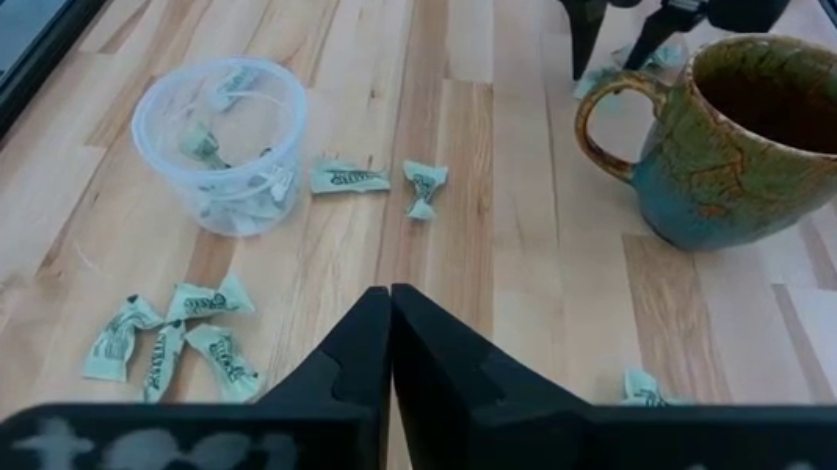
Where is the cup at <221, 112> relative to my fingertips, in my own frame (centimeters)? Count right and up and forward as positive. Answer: -10.1, +0.5, +26.7
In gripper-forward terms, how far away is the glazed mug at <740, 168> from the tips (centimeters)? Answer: 15.9
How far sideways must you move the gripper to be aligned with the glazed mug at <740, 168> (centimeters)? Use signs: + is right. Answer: +19.3
